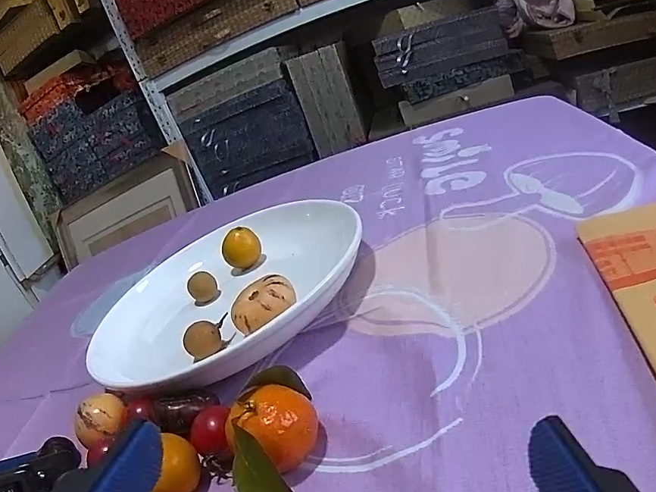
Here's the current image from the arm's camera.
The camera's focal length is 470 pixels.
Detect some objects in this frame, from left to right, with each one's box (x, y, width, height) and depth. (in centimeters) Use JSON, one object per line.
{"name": "dark blue box", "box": [29, 99, 57, 62], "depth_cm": 147.8}
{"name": "white oval plate", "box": [86, 200, 276, 191], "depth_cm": 38.4}
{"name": "red cherry tomato", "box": [124, 396, 31, 32], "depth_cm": 27.5}
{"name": "red cherry tomato", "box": [189, 406, 41, 51], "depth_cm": 23.3}
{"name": "green leaf", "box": [238, 365, 74, 35], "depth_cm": 23.7}

